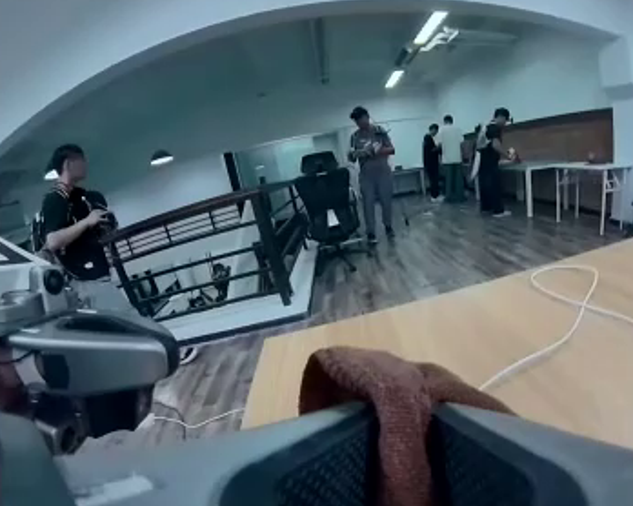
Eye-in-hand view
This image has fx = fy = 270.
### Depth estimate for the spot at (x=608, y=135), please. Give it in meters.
1.788 m

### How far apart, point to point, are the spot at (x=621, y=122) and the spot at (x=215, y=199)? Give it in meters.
3.904 m

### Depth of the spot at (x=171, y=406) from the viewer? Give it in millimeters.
1525 mm

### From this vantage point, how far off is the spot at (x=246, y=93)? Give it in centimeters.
520.6 cm

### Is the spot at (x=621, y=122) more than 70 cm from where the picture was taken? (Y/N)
Y

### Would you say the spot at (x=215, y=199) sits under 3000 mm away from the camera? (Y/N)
Y

